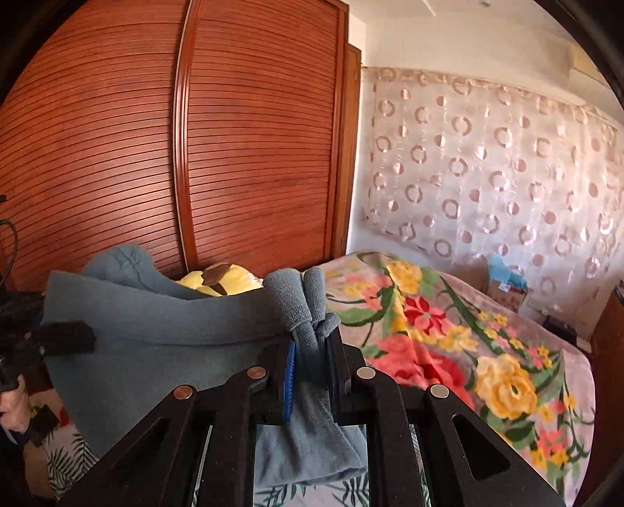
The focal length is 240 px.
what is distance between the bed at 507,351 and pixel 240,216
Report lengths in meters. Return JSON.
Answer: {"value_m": 1.12}
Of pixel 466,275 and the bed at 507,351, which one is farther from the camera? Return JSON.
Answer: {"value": "pixel 466,275"}
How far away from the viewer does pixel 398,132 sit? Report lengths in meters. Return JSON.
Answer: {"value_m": 1.60}
